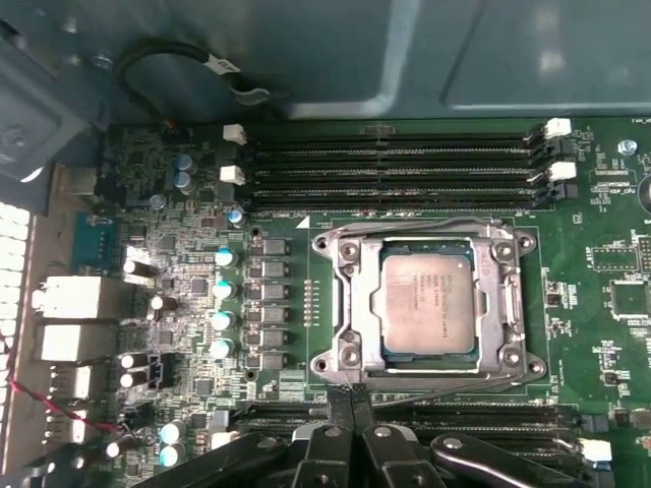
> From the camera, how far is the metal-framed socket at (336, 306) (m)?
around 0.181m
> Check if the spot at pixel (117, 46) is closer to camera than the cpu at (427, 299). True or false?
true
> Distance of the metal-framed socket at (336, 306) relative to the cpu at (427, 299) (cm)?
around 4.0cm
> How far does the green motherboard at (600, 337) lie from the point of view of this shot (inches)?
around 7.0in
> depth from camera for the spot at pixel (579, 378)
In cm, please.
around 17.5cm
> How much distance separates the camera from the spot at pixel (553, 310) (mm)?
around 180mm
